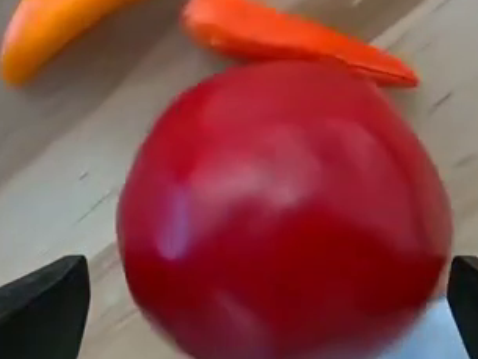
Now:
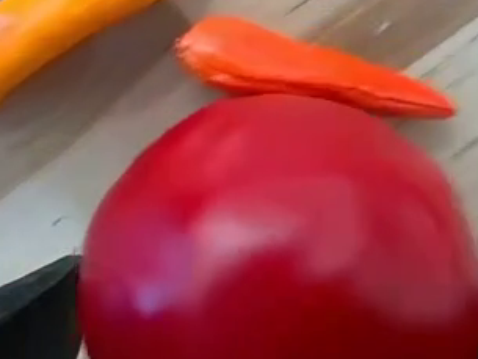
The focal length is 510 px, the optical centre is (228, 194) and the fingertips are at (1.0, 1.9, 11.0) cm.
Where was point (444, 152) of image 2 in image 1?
[410, 117]
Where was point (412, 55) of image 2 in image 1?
[383, 25]
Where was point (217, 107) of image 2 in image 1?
[217, 77]
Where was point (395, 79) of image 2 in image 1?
[366, 49]
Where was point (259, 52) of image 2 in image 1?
[252, 23]
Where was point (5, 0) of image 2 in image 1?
out of view
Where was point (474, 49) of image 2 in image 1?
[435, 19]
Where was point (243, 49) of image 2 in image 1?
[238, 20]
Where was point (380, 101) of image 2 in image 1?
[352, 68]
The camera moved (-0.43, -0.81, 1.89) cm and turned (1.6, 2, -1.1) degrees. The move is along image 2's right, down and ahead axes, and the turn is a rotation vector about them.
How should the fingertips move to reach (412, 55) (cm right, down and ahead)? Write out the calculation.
Same point in image 1: (383, 25)
Lens distortion: small
Corrected for the turn = (383, 25) rotated by (-1.6, -2, 1.1) degrees = (366, 45)
Parallax in x = 366 - 412 = -46 px
Pixels from centre = 366 - 228 = 138 px
Depth = (focal length * move right - pixels from centre * move ahead) / parallax = (510 * (-0.43) - 138 * 1.89) / (-46) = (-219.3 - 260.82) / (-46) = -480.12 / (-46) = 10.4 cm
Right of the camera = (x - centre x) * depth / focal length = (412 - 228) * 10.4 / 510 = 3.8 cm
Down from the camera = (y - centre y) * depth / focal length = (55 - 194) * 10.4 / 510 = -2.8 cm
Offset = (right, down, depth) - fingertips = (3.8, -2.8, 10.4) - (1.0, 1.9, 11.0) = (2.8, -4.7, -0.6) cm
Between the fingers? no
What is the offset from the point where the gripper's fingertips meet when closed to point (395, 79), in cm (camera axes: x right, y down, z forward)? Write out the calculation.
Same point in image 1: (366, 49)
Lens distortion: small
Corrected for the turn = (366, 49) rotated by (-1.6, -2, 1.1) degrees = (349, 68)
Parallax in x = 349 - 395 = -46 px
Pixels from centre = 349 - 228 = 121 px
Depth = (focal length * move right - pixels from centre * move ahead) / parallax = (510 * (-0.43) - 121 * 1.89) / (-46) = (-219.3 - 228.69) / (-46) = -447.99 / (-46) = 9.7 cm
Right of the camera = (x - centre x) * depth / focal length = (395 - 228) * 9.7 / 510 = 3.2 cm
Down from the camera = (y - centre y) * depth / focal length = (79 - 194) * 9.7 / 510 = -2.2 cm
Offset = (right, down, depth) - fingertips = (3.2, -2.2, 9.7) - (1.0, 1.9, 11.0) = (2.2, -4.1, -1.3) cm
Between the fingers? no
